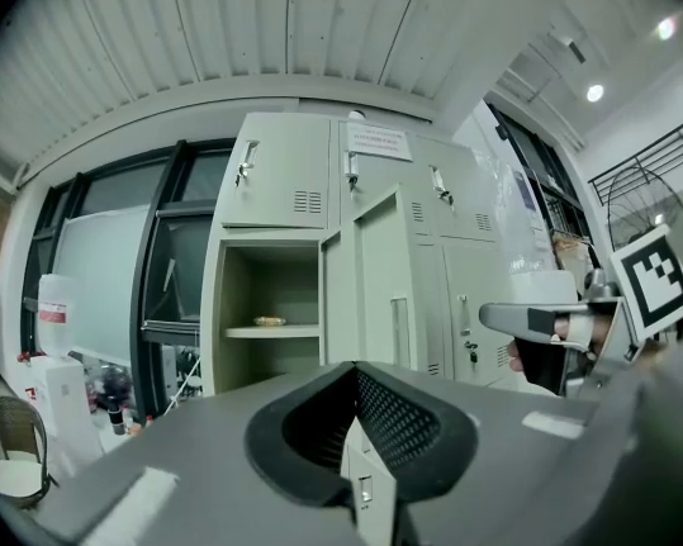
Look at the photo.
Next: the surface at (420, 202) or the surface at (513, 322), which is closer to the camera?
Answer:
The surface at (513, 322) is nearer the lens.
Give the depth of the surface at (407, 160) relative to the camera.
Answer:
The depth is 55.2 cm.
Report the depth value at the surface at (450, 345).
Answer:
43.8 cm or so.
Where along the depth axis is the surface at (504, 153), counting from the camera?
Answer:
The depth is 146.2 cm.
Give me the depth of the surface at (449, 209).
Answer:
Approximately 53.3 cm.
